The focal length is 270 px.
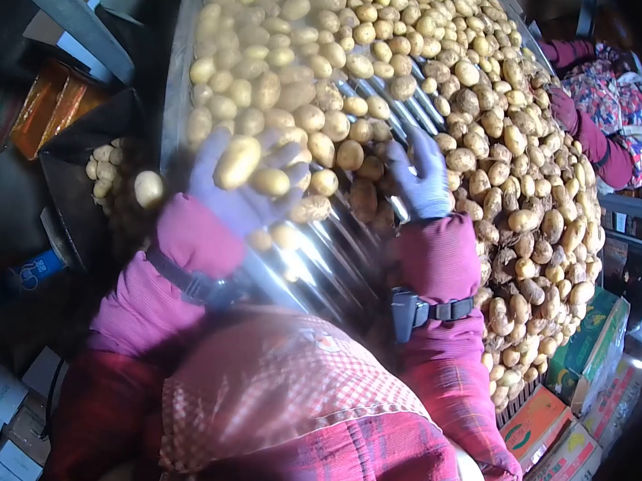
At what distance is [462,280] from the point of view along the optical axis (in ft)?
0.936

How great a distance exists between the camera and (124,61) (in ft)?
1.223

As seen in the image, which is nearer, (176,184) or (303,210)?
(176,184)

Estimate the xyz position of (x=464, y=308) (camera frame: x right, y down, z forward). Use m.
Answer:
(0.177, 0.080, 0.291)

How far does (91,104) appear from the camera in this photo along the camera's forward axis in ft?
1.924

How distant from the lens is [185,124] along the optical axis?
0.309m

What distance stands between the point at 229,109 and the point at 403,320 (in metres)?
0.352

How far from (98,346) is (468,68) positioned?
0.679 m

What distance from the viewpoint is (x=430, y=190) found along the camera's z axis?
29.7 cm

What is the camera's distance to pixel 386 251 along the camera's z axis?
1.476 ft

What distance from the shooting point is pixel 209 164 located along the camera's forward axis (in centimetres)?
24.6

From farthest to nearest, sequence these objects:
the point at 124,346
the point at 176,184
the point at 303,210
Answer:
the point at 303,210, the point at 176,184, the point at 124,346

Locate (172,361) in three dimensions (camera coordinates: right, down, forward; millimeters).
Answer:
(-151, 131, 236)

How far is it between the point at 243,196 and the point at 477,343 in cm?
33.5

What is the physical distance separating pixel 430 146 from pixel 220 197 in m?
0.260

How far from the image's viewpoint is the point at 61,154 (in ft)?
1.235

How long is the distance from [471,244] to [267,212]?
0.236m

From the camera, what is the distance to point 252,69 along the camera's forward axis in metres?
0.314

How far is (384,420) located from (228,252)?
214mm

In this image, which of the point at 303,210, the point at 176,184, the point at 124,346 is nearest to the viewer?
the point at 124,346

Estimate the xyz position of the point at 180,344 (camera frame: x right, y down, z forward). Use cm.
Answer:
(-14.2, 11.0, 24.1)
